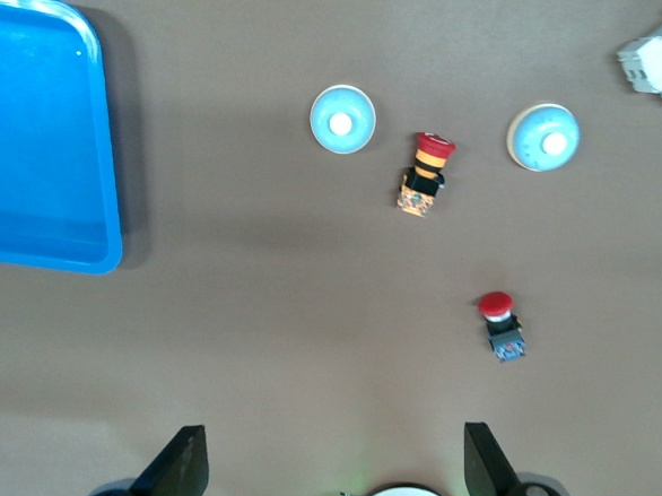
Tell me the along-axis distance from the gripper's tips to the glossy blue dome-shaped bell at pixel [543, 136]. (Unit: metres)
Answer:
About 0.25 metres, forward only.
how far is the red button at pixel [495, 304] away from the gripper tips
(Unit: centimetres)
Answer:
Around 36 centimetres, I'd say.
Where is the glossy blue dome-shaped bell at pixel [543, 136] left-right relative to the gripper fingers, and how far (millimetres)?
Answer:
Roughly 178 millimetres to the right.
